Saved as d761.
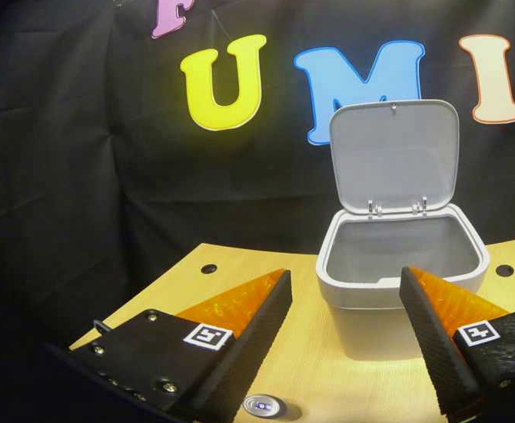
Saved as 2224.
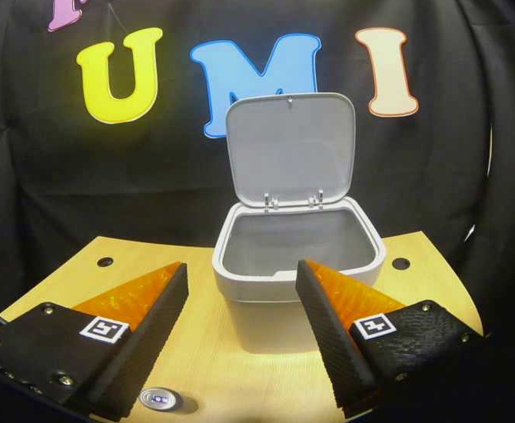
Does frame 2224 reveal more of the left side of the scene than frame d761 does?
no
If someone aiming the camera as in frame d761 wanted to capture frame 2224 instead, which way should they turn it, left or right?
right
